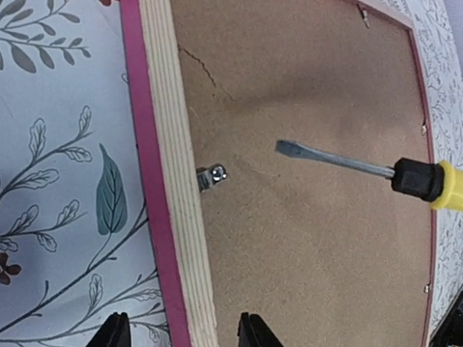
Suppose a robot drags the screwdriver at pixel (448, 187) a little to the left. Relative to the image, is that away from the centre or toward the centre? Toward the centre.
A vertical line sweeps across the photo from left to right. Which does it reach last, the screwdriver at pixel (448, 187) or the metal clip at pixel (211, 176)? The screwdriver.
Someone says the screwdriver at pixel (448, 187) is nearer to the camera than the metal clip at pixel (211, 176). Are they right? Yes.
